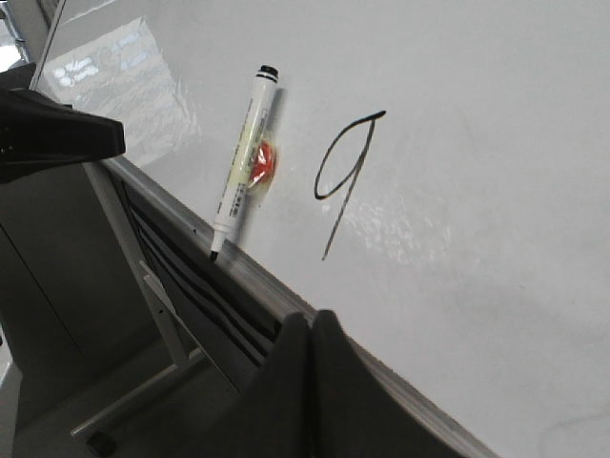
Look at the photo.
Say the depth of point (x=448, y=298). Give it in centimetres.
22.3 cm
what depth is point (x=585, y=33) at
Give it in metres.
0.204 m
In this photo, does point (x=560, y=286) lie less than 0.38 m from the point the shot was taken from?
yes
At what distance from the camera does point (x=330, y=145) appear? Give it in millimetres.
290 mm
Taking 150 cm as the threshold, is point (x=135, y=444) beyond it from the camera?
no
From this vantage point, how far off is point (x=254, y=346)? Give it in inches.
19.6 in
